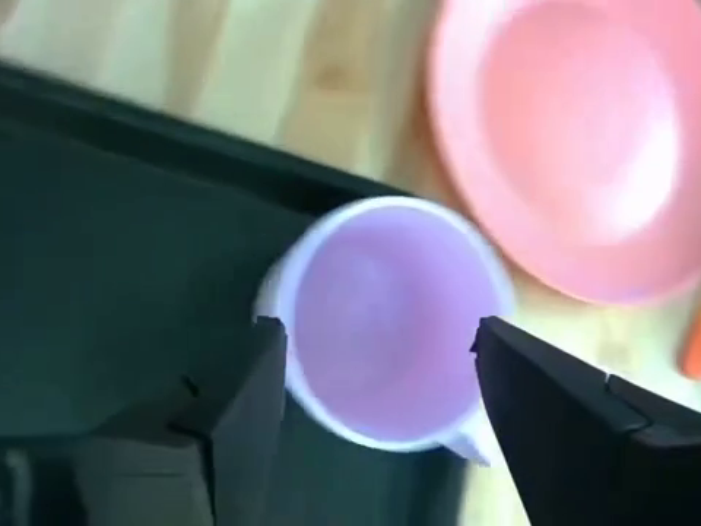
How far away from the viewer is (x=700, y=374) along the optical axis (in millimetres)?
318

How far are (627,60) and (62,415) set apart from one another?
0.405 metres

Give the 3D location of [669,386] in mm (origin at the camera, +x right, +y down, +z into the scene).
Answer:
(211, 82, 313)

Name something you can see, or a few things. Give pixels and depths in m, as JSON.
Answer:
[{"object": "pale pink mug", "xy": [387, 322], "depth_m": 0.235}]

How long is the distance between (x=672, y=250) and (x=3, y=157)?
0.395 metres

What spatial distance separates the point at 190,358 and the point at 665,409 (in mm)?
199

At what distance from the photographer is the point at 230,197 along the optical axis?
237 millimetres

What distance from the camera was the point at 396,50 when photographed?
27.8cm

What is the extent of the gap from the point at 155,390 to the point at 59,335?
0.048m

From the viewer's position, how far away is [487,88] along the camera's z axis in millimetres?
294

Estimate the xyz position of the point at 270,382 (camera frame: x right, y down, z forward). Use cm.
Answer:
(-1.4, 2.1, 8.6)

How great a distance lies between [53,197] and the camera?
0.213m

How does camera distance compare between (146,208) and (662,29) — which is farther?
(662,29)

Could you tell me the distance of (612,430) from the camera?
0.206ft

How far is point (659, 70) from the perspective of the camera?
342 mm

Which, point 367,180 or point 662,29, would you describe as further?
point 662,29

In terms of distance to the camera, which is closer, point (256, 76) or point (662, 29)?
point (256, 76)

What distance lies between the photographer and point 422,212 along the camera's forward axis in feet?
0.572
